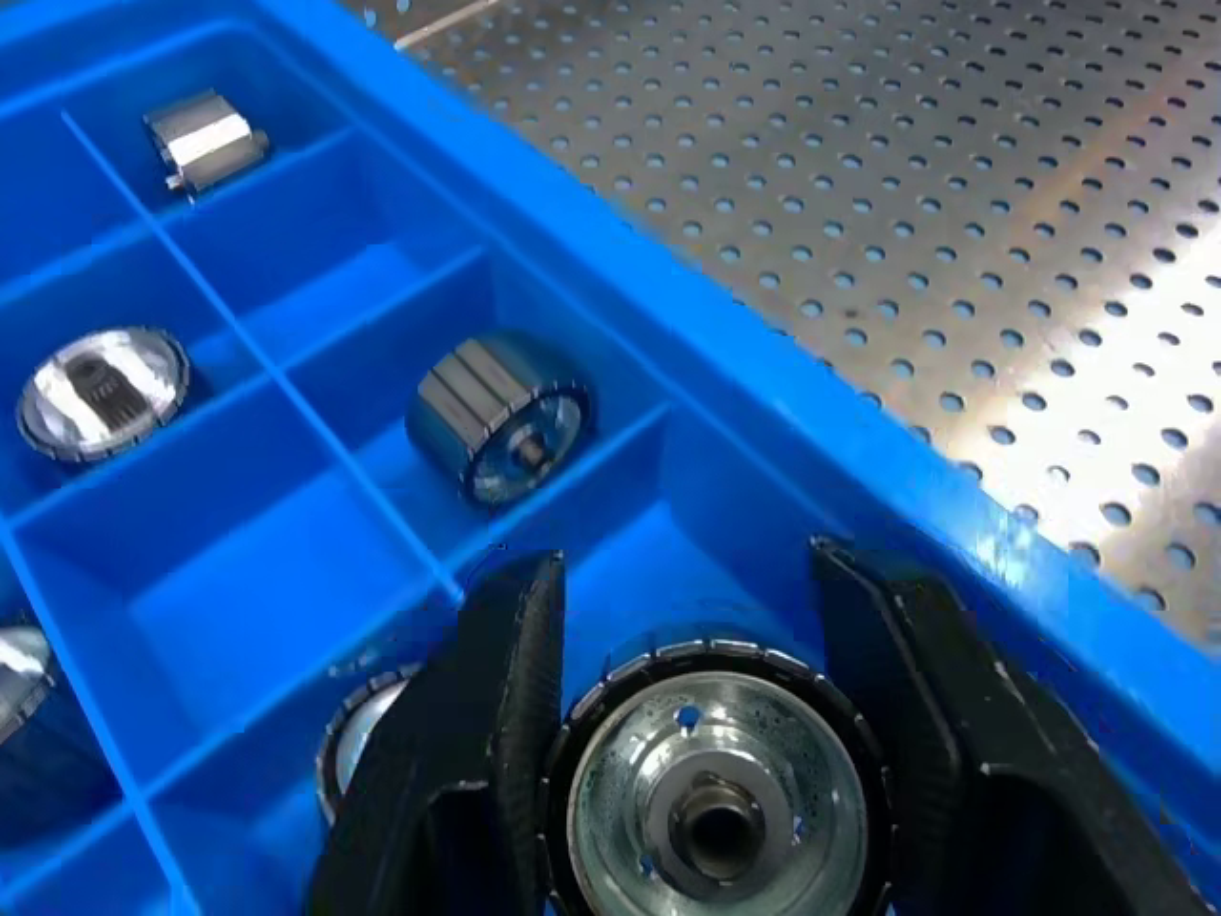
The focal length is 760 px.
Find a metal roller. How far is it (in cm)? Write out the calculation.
Pixel: (502, 411)
Edges: (443, 470), (558, 355)
Size in pixels = √((558 − 443)² + (470 − 355)²) = 163 px
True size ≈ 3.3 cm
Depth = focal length × true size ÷ size in pixels = 760 × 3.3 ÷ 163 = 15.4 cm
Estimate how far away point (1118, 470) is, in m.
0.190
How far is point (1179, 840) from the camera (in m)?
0.095
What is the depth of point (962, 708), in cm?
6.8
